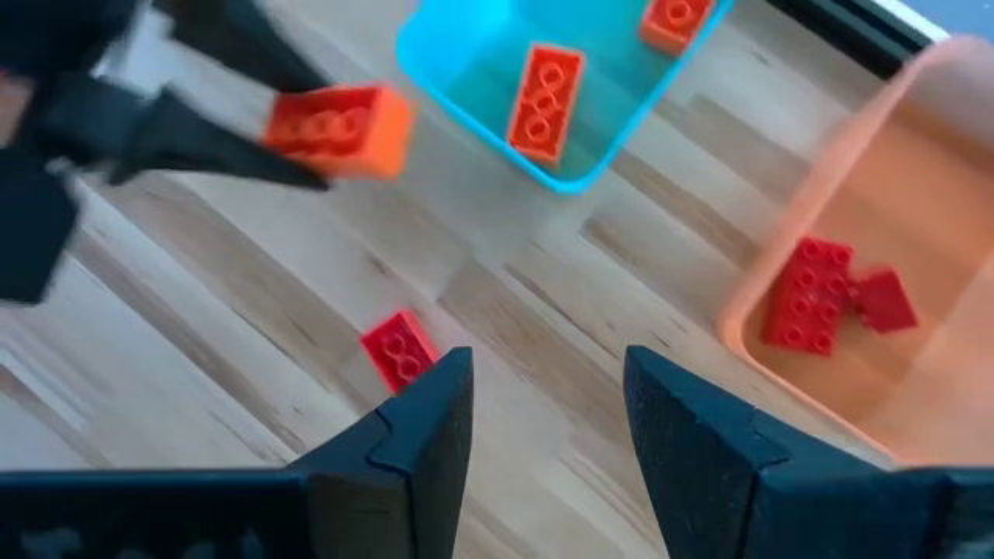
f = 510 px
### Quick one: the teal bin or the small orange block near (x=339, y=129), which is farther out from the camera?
The more distant is the teal bin.

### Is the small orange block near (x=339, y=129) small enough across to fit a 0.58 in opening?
no

